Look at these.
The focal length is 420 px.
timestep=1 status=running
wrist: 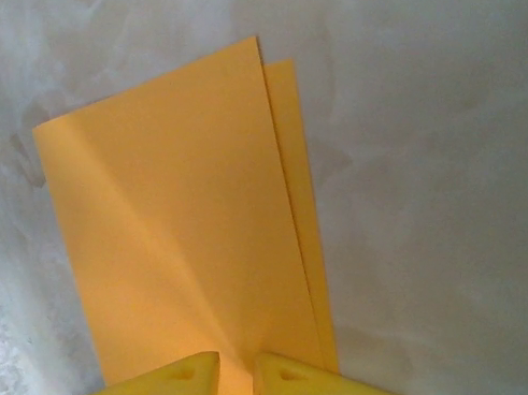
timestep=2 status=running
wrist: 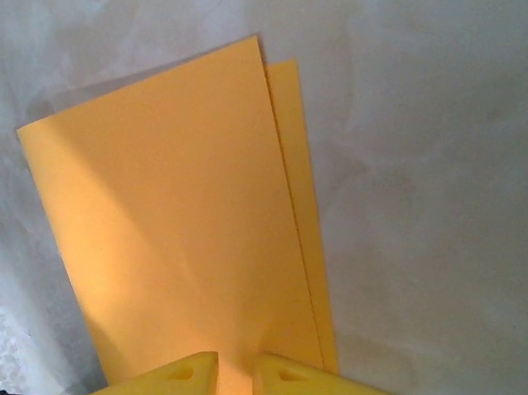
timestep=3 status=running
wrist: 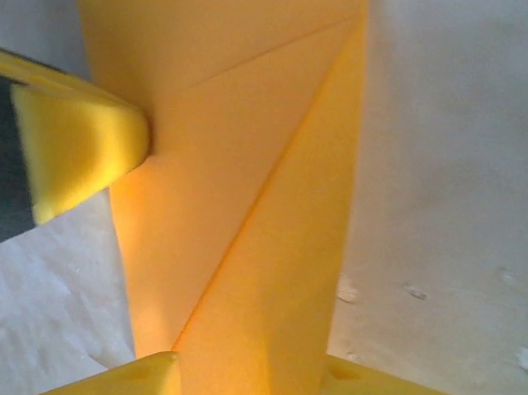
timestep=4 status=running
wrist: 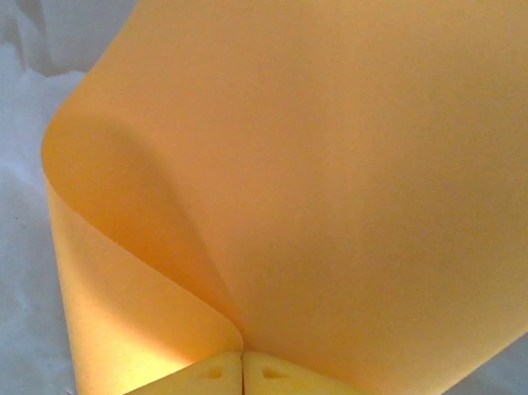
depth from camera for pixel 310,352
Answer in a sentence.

It's 8.5 centimetres away.

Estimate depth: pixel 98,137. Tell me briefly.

Approximately 9.9 centimetres.

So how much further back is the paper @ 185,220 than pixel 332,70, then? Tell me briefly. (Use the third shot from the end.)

Roughly 3.2 centimetres.

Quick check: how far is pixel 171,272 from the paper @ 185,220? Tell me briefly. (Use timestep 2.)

Around 1.8 centimetres.

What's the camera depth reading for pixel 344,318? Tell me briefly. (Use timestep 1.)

7.2 centimetres, roughly.

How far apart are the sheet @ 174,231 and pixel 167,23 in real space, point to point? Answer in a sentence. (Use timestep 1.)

I'd say 4.4 centimetres.

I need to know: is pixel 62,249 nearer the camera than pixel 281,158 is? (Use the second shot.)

No

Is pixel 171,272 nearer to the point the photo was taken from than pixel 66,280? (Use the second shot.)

Yes

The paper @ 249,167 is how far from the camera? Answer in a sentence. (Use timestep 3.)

The paper @ 249,167 sits about 10.8 centimetres away.

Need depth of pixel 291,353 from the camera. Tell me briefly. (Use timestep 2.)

Somewhere near 8.3 centimetres.

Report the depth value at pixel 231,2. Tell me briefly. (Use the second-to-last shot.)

Around 10.5 centimetres.

